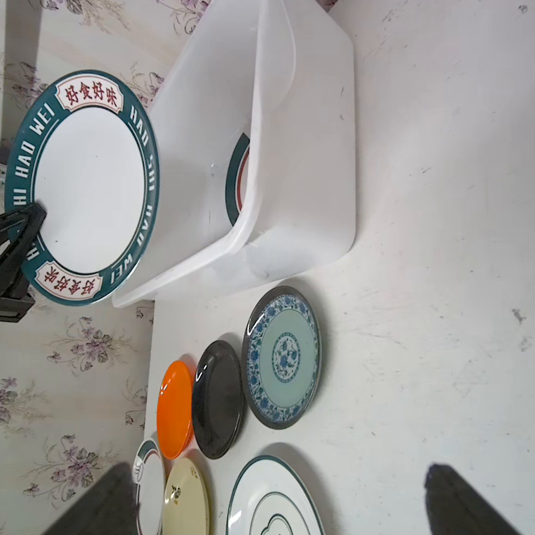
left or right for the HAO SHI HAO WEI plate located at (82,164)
The lateral correction needed for the HAO SHI HAO WEI plate located at (82,164) is to the left.
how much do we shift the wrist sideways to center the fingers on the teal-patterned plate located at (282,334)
The TCP must translate sideways to align with the teal-patterned plate located at (282,334), by 0.4 in to the right.
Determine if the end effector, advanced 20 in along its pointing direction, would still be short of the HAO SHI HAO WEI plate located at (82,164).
Nope.
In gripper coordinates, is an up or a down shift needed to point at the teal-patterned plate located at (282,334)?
To aim directly at the teal-patterned plate located at (282,334), the end effector must shift, in its own frame, down.
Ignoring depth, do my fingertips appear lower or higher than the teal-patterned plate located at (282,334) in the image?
In the image, the fingertips appear lower than the teal-patterned plate located at (282,334).
